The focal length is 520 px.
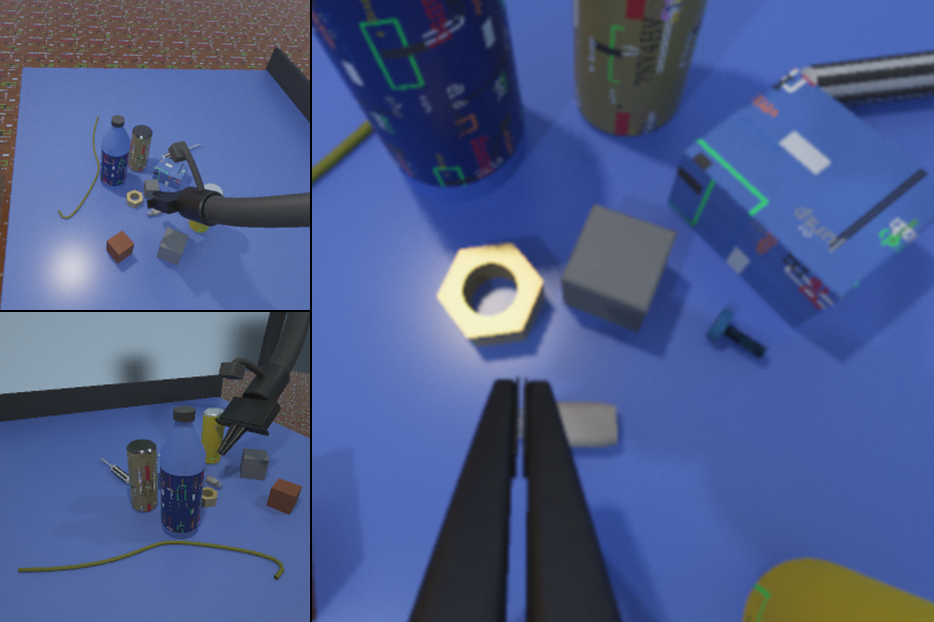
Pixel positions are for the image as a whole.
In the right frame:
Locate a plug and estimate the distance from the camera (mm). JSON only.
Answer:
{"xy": [586, 423], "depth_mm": 205}

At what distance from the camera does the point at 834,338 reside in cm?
23.7

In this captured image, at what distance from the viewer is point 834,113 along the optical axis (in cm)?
21.5

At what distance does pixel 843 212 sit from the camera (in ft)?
0.67

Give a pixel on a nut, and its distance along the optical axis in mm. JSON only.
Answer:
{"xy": [483, 271], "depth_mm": 220}

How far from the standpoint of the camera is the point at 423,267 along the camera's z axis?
0.23 metres

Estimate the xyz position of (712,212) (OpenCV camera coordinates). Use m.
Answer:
(0.034, -0.041, 0.221)

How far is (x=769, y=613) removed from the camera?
0.591 feet

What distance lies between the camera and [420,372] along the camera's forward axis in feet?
0.71

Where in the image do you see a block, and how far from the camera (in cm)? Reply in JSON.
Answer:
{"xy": [615, 267], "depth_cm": 20.0}

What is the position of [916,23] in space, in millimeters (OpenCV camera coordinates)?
(143, -145, 286)

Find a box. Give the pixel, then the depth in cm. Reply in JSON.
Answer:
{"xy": [803, 196], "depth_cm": 20.4}

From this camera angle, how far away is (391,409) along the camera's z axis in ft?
0.69

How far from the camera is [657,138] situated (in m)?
0.26

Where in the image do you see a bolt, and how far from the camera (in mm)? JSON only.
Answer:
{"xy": [735, 333], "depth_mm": 224}

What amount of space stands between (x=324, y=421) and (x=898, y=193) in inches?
9.60
